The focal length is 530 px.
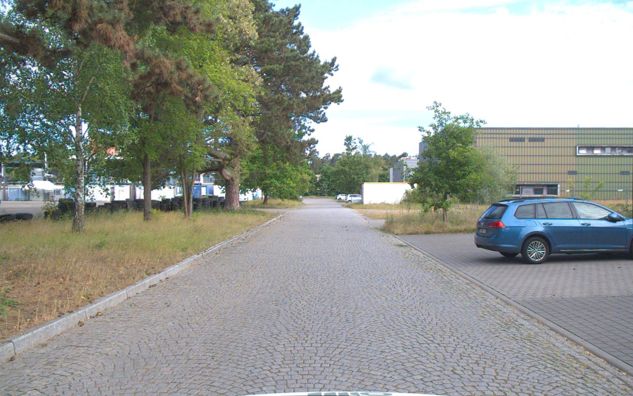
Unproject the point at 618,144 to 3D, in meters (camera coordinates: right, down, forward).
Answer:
(41.94, -6.85, 75.30)

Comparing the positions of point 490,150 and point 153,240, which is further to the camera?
point 490,150

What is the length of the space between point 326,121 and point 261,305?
104 feet

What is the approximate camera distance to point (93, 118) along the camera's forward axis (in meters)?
19.1

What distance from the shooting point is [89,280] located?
845cm

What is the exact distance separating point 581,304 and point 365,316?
11.9ft

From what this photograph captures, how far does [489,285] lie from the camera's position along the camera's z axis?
9.89 meters

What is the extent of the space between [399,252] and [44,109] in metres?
11.3

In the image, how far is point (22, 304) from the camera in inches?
260

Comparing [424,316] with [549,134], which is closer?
[424,316]

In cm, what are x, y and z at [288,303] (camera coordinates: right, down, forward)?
(-47, 149, 767)

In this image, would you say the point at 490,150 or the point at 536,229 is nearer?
the point at 536,229

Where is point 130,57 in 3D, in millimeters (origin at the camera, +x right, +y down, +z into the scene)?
(-3592, -2467, 10016)

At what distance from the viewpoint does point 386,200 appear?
201 feet

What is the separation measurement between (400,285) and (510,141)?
70.9 m

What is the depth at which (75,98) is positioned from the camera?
17.0 m

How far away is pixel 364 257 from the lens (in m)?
13.8

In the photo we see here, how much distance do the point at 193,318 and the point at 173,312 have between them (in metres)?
0.53

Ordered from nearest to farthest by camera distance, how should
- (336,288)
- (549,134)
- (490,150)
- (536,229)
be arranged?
(336,288)
(536,229)
(490,150)
(549,134)

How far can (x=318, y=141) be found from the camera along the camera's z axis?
137ft

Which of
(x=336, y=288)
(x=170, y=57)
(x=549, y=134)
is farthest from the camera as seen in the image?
(x=549, y=134)

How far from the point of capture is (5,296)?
6.82 meters

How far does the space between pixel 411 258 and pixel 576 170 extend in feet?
231
